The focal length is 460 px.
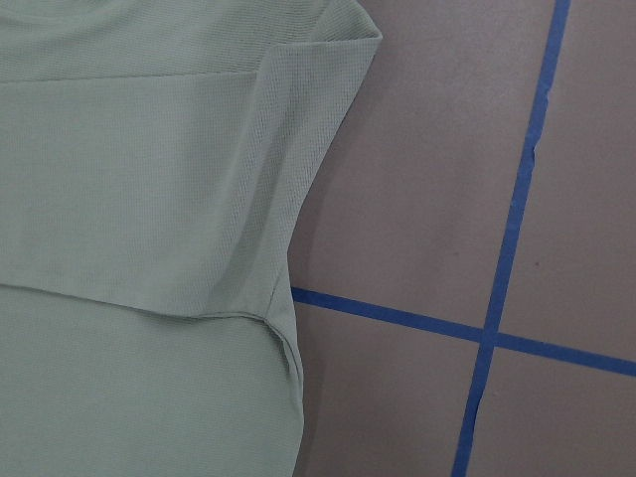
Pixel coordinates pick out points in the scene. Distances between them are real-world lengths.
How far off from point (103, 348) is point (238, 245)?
0.123 meters

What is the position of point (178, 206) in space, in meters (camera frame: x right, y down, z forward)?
(-0.102, -0.022, 0.333)

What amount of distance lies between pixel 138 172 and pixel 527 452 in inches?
13.27

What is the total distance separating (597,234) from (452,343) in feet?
0.408

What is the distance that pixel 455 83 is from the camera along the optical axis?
0.324 metres

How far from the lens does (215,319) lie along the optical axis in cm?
33.1

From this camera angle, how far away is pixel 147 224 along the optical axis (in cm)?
33.3

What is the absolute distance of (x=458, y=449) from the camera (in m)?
0.318

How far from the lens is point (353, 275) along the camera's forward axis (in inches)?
12.83

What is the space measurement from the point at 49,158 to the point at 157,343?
0.517ft

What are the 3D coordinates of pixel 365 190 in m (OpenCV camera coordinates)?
(0.033, -0.033, 0.327)

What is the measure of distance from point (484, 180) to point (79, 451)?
13.74 inches

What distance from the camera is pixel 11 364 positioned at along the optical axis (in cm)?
33.4

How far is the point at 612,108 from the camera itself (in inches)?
12.41

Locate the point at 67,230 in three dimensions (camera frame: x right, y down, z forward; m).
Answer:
(-0.184, -0.005, 0.335)

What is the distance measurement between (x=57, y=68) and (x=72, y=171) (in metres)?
0.079

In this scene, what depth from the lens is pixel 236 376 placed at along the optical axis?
12.93 inches

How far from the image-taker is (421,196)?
324 millimetres
